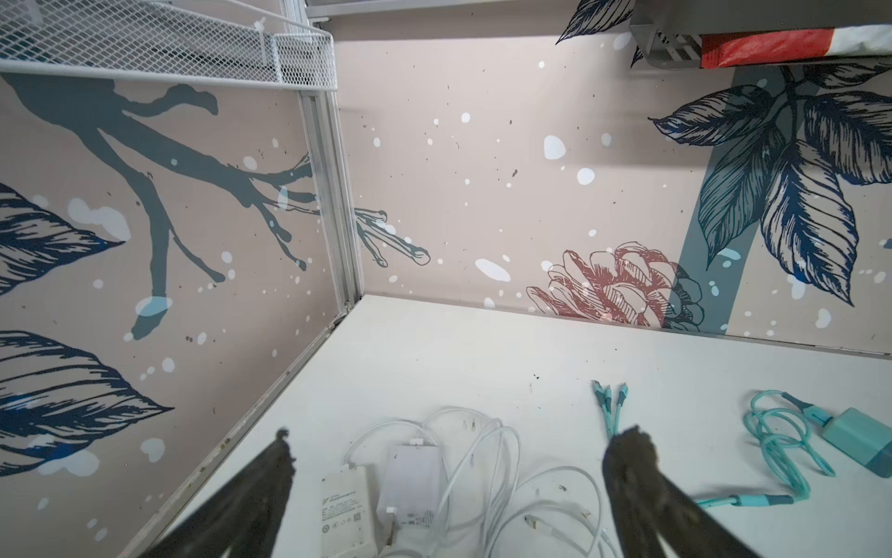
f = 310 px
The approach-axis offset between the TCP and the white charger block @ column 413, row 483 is 0.10 meters.
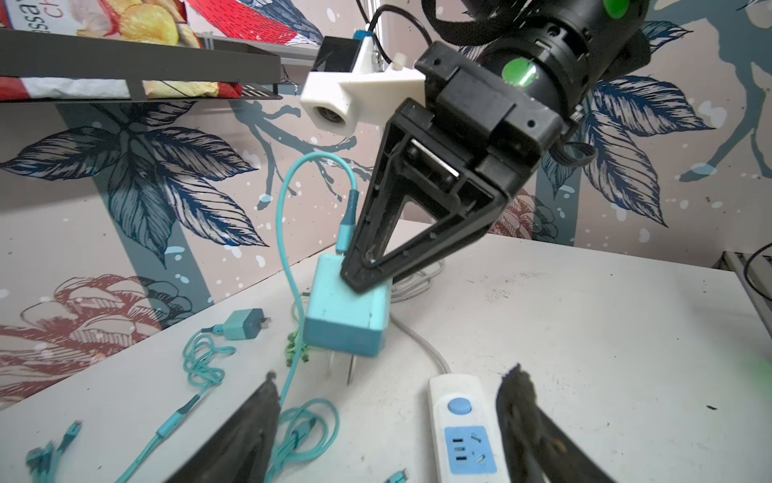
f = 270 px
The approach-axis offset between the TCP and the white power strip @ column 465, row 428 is 0.07 meters.
